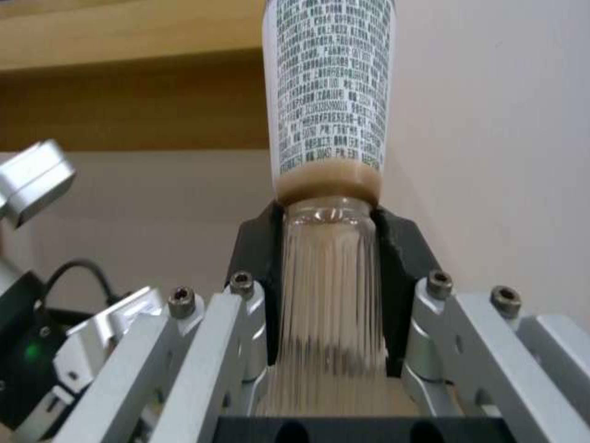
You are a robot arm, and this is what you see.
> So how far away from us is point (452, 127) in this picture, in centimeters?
About 85.6 cm.
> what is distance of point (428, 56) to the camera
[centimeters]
About 84.3 cm.
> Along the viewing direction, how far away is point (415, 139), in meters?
About 0.889 m.
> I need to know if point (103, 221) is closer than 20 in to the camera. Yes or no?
No.
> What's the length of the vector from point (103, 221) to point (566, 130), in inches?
About 60.9 in.
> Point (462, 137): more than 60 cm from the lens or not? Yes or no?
Yes.
